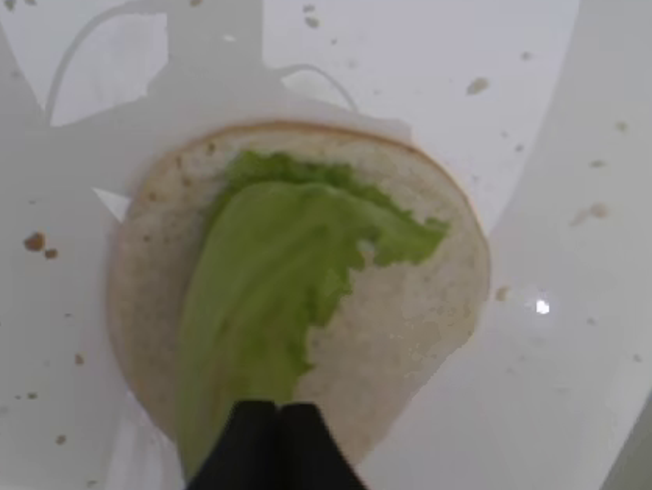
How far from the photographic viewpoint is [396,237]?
0.551 ft

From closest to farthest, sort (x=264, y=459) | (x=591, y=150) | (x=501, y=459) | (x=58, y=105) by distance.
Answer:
(x=264, y=459), (x=58, y=105), (x=591, y=150), (x=501, y=459)

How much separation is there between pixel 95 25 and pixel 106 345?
0.076 metres

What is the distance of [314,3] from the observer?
16.6 cm

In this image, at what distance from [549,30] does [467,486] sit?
12.2 centimetres

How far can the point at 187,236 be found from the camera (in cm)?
16.7

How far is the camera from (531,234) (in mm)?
192

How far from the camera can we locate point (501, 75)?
0.177 m

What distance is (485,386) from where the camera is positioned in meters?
0.205

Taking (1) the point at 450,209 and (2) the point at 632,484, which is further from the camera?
(2) the point at 632,484

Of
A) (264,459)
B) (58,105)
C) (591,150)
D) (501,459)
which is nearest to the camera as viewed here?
(264,459)

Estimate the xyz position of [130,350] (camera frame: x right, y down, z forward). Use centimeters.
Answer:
(-4.6, 2.5, 17.5)

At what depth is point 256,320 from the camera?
5.75 inches

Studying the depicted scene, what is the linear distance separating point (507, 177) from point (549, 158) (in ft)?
0.035

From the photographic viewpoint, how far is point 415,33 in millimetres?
171

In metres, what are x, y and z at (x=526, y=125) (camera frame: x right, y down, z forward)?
(0.047, -0.028, 0.182)

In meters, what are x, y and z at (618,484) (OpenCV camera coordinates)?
(0.081, 0.067, 0.218)

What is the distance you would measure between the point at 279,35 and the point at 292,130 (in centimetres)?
2.1

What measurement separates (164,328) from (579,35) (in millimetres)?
115

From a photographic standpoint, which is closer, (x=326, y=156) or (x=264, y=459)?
(x=264, y=459)

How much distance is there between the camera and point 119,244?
0.169 meters

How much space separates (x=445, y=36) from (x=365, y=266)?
0.055 metres
